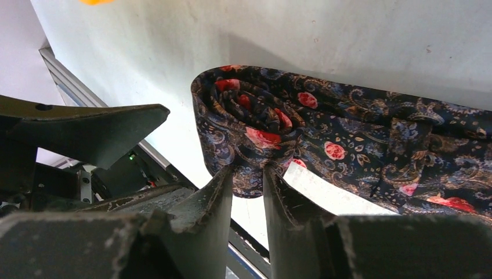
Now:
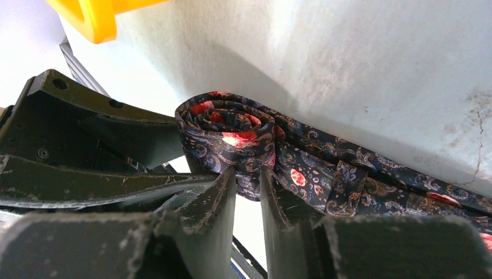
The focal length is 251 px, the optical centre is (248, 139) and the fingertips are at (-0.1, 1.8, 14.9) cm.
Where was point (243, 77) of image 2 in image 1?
[263, 41]
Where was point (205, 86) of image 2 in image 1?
[215, 61]
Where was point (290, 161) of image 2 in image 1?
[325, 132]
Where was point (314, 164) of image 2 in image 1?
[358, 129]
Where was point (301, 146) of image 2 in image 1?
[339, 112]
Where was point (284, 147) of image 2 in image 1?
[316, 117]
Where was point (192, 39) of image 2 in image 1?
[199, 7]
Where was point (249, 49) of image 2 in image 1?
[272, 3]
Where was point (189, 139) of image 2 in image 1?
[208, 124]
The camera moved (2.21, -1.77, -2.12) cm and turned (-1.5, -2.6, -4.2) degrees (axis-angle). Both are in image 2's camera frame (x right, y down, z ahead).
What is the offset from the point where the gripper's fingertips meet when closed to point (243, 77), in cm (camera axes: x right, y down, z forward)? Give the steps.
Match in image 1: (263, 41)
Lens distortion: small
Corrected for the turn = (263, 41) rotated by (1.5, 2.6, 4.2) degrees = (282, 35)
Shift in y = 35 − 77 = -42 px
Pixels from centre = 35 − 139 = -104 px
Depth = (focal length × move down − pixels from centre × move ahead) ÷ shift = (251 × (-1.77) − (-104) × (-2.12)) ÷ (-42) = (-444.27 − 220.48) ÷ (-42) = -664.75 ÷ (-42) = 15.8 cm
Right of the camera = (x − centre x) × depth ÷ focal length = (243 − 248) × 15.8 ÷ 251 = -0.3 cm
Down from the camera = (y − centre y) × depth ÷ focal length = (77 − 139) × 15.8 ÷ 251 = -3.9 cm
Offset = (right, down, depth) − fingertips = (-0.3, -3.9, 15.8) − (-0.1, 1.8, 14.9) = (-0.2, -5.7, 0.9) cm
Between the fingers? no
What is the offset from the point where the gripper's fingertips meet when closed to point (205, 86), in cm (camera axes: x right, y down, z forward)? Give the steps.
Match in image 1: (215, 61)
Lens distortion: small
Corrected for the turn = (215, 61) rotated by (1.5, 2.6, 4.2) degrees = (232, 52)
Shift in y = 52 − 86 = -34 px
Pixels from centre = 52 − 139 = -87 px
Depth = (focal length × move down − pixels from centre × move ahead) ÷ shift = (251 × (-1.77) − (-87) × (-2.12)) ÷ (-34) = (-444.27 − 184.44) ÷ (-34) = -628.71 ÷ (-34) = 18.5 cm
Right of the camera = (x − centre x) × depth ÷ focal length = (205 − 248) × 18.5 ÷ 251 = -3.2 cm
Down from the camera = (y − centre y) × depth ÷ focal length = (86 − 139) × 18.5 ÷ 251 = -3.9 cm
Offset = (right, down, depth) − fingertips = (-3.2, -3.9, 18.5) − (-0.1, 1.8, 14.9) = (-3.1, -5.7, 3.6) cm
Between the fingers? no
